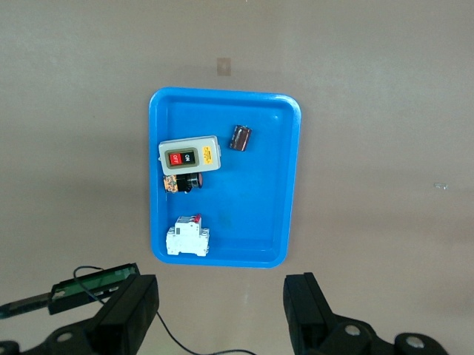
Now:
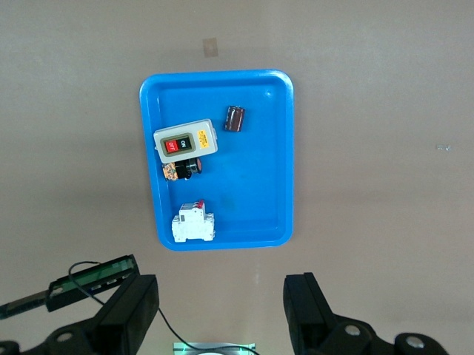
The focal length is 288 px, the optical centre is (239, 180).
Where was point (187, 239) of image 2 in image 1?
[180, 252]
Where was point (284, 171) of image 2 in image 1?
[283, 194]
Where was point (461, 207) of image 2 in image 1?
[454, 246]
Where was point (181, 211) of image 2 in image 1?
[177, 224]
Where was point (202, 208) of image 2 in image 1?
[198, 222]
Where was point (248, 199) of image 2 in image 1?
[245, 218]
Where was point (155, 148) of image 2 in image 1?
[159, 159]
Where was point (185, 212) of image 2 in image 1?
[181, 225]
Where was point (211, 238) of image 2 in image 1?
[204, 254]
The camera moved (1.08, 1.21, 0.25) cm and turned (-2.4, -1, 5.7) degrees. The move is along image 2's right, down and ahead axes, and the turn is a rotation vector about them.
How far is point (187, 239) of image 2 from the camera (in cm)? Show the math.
Same point in image 1: (180, 252)
Lens distortion: small
Without the rotation = (180, 252) rotated by (2.4, 1, -5.7) degrees = (193, 244)
Parallax in x = 193 - 187 = 6 px, too small to triangulate
Depth ~ 56.7 cm
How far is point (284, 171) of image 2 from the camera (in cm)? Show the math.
Same point in image 1: (283, 194)
Lens distortion: small
Without the rotation = (283, 194) rotated by (2.4, 1, -5.7) degrees = (289, 177)
Parallax in y = 177 - 171 = 6 px, too small to triangulate
Depth ~ 53.5 cm
